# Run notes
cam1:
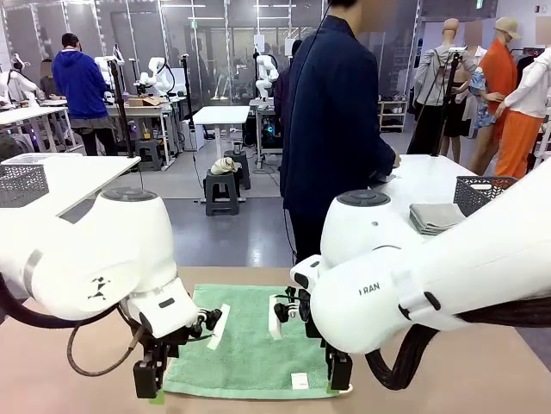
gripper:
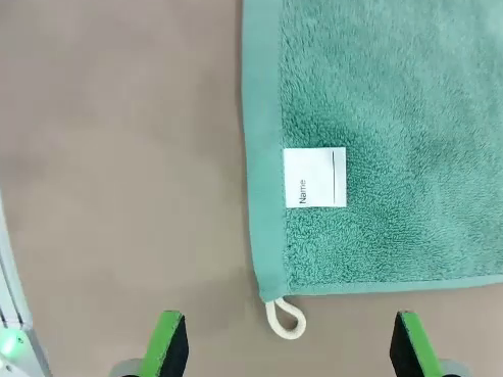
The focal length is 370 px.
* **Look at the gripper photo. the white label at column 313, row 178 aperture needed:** 1.3 inches.
